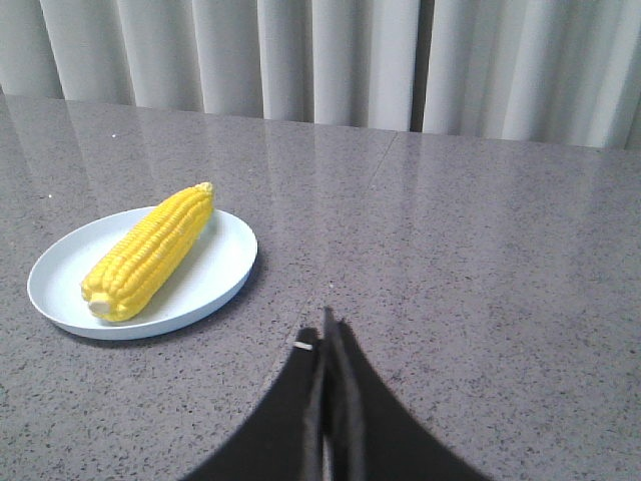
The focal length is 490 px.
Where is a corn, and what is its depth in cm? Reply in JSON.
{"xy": [127, 276], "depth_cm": 36.1}
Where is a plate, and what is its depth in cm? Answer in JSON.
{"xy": [214, 270], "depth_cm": 43.5}
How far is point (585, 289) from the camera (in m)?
0.410
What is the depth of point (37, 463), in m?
0.281
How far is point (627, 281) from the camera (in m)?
0.419
